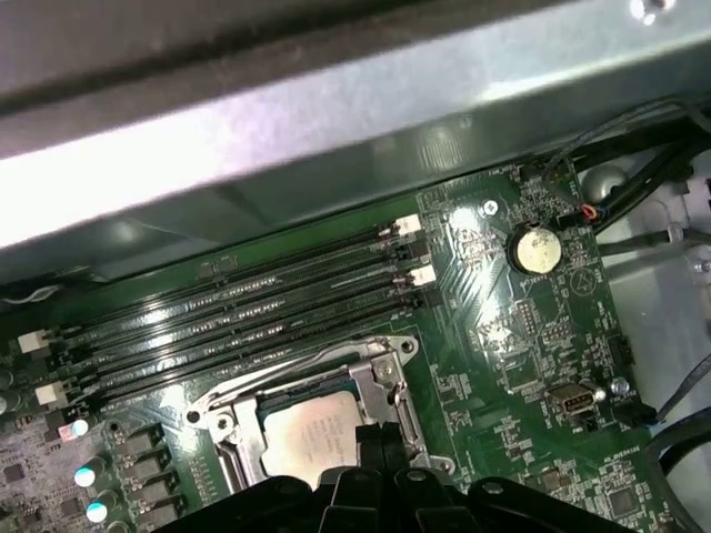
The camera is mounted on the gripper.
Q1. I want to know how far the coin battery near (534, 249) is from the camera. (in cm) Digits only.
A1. 18.7

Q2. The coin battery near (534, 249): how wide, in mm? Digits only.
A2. 23

